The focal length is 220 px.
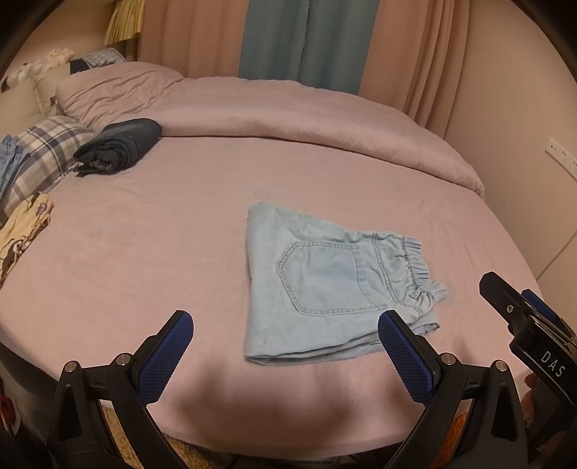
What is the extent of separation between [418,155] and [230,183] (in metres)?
0.602

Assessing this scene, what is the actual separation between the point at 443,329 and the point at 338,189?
1.111 ft

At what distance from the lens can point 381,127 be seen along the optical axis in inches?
25.40

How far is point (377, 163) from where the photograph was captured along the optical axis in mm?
594

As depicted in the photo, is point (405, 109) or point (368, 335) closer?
point (368, 335)

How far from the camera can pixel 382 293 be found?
0.256 metres

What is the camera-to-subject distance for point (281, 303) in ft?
0.681

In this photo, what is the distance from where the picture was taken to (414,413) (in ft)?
0.535

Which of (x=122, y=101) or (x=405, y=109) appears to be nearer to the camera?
(x=122, y=101)

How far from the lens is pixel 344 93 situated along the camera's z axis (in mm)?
1027

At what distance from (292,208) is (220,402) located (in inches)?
12.36

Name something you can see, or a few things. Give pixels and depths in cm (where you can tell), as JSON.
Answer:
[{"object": "cream printed garment", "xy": [25, 231]}, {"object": "rolled dark garment", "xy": [119, 146], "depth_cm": 39.0}, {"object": "plaid pillow", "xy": [47, 152]}, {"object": "bunched duvet", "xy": [289, 112], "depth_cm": 59.1}, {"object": "light denim pants", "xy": [325, 285], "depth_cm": 24.0}, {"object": "pink bed", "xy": [152, 253], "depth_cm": 27.5}]

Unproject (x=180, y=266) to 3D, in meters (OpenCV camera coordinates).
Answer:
(-0.140, 0.025, 0.268)

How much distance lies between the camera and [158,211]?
13.26 inches

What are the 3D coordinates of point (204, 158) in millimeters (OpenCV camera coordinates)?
(-202, -214, 484)

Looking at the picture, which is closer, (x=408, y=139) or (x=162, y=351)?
(x=162, y=351)

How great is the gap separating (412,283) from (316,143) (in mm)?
513

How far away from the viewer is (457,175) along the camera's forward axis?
0.612 m
